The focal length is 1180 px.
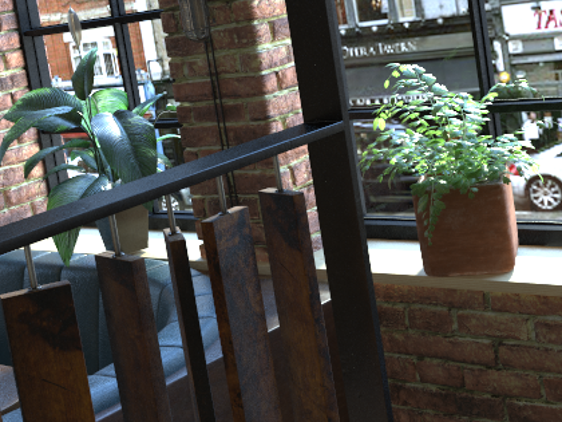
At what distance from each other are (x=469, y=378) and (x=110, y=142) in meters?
1.09

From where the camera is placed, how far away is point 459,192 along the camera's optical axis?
2.76 m

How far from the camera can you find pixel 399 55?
3114 millimetres

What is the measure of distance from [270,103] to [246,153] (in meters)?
1.93

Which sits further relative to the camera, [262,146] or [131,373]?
[262,146]

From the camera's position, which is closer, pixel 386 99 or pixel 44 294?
pixel 44 294

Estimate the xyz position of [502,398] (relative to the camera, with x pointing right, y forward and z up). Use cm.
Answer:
(50, 286, -42)

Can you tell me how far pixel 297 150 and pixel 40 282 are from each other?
36.3 inches

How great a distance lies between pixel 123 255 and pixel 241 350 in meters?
0.18

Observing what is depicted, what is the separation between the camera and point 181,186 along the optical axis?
1058 millimetres

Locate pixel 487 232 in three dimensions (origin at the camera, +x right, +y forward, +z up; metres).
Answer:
(0.45, 2.77, -0.04)

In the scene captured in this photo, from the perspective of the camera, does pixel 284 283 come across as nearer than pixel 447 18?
Yes

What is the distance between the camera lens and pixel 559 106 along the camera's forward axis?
2859mm

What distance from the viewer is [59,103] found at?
3507 mm

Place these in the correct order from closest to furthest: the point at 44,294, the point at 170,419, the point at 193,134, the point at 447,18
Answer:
the point at 44,294, the point at 170,419, the point at 447,18, the point at 193,134

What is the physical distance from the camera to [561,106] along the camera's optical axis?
286 cm

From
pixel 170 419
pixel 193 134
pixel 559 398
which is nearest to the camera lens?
pixel 170 419

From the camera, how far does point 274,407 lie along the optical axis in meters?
1.20

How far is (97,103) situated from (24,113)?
25cm

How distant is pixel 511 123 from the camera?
2980mm

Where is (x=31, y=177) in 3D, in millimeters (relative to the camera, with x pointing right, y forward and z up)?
(-850, 3979, 112)

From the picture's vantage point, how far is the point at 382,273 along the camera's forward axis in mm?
2925

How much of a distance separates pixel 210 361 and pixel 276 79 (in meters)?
0.86
